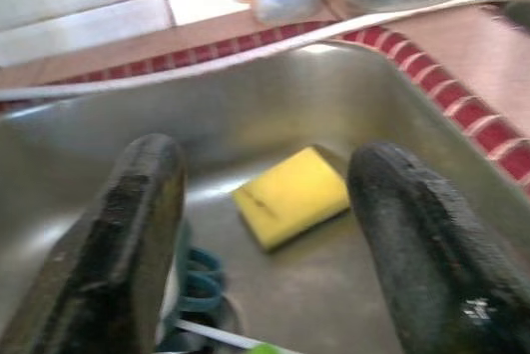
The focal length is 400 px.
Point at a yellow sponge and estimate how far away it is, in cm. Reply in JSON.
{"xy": [300, 192], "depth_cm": 36.8}
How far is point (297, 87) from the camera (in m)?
0.356
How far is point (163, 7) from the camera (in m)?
0.401
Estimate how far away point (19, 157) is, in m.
0.363
